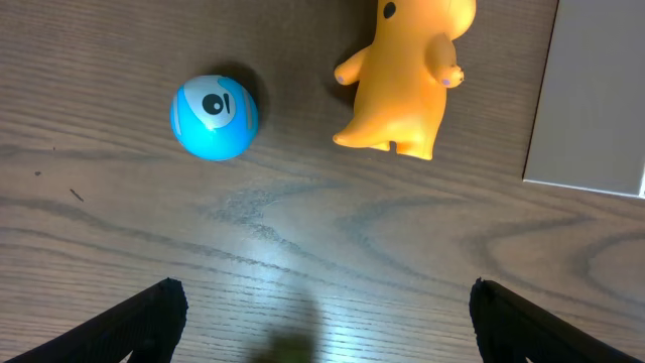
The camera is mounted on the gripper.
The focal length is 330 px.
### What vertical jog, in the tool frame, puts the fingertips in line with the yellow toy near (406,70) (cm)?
4.5 cm up.

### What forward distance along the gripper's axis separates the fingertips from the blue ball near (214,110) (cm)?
13.2 cm.

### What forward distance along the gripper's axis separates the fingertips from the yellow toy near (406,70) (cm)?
14.5 cm.

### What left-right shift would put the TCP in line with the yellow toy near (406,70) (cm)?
5.2 cm to the right.

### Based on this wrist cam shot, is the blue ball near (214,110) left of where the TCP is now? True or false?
True.

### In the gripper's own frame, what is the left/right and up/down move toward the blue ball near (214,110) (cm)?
6.9 cm to the left, then 2.2 cm up.

